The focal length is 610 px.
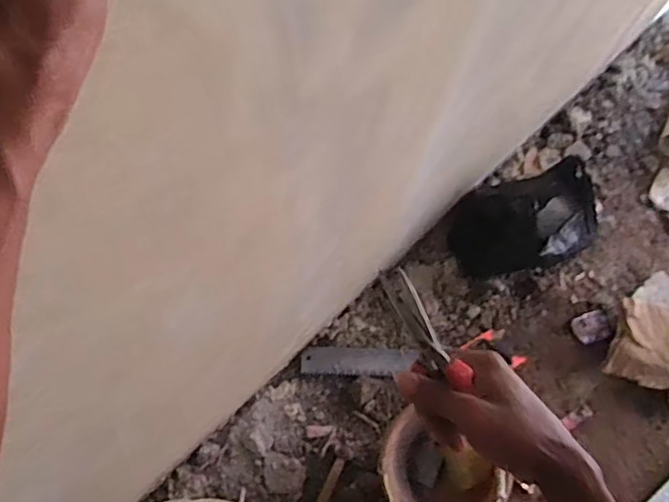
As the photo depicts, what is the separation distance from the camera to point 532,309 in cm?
169.2

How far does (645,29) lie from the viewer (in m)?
2.144

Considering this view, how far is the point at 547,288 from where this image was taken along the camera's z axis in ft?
5.631

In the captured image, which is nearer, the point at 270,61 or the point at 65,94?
the point at 65,94

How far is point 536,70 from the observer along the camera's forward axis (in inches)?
53.92

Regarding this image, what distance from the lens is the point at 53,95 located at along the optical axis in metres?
0.256

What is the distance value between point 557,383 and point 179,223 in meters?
1.248

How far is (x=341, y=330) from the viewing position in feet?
5.175

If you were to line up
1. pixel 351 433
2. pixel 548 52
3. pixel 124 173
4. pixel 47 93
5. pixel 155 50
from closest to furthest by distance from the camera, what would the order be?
pixel 47 93 < pixel 155 50 < pixel 124 173 < pixel 548 52 < pixel 351 433

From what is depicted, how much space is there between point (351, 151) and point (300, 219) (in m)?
0.122

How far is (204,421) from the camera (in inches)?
54.00

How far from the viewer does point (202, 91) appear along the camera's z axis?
1.689 ft

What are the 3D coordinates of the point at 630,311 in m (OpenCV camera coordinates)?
(0.756, 0.158, 1.610)

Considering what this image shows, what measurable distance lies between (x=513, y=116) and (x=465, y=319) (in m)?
0.524

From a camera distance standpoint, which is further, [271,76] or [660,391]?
[660,391]

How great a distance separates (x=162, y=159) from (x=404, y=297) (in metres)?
1.116

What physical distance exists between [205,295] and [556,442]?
553 mm

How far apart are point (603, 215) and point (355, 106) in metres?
1.326

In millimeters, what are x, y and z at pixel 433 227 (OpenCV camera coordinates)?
(262, -62, 1648)

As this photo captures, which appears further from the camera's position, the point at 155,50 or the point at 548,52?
the point at 548,52

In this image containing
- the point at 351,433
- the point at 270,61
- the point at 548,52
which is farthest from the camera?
the point at 351,433

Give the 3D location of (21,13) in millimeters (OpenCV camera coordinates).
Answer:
(-130, -98, 250)

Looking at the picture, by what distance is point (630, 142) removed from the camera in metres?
1.937
